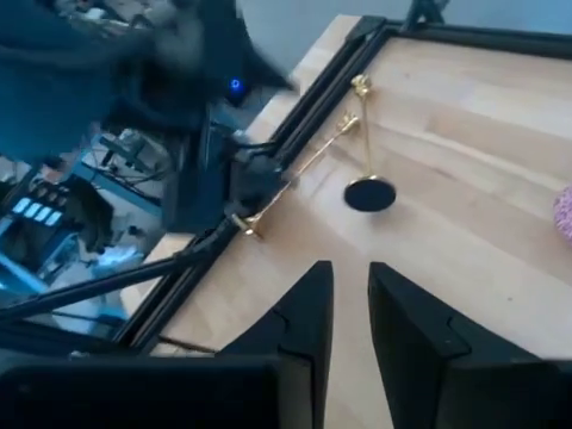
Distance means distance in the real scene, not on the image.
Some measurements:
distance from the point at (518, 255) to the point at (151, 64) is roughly 0.37 m
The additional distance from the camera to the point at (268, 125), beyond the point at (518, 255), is 0.39 m.
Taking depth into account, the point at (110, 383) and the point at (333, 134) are 0.63 m apart.
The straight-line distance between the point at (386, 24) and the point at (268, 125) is 0.28 m.
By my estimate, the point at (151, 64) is 0.23 m from the camera.
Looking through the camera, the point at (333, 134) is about 0.64 m away.
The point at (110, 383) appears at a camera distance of 0.03 m.
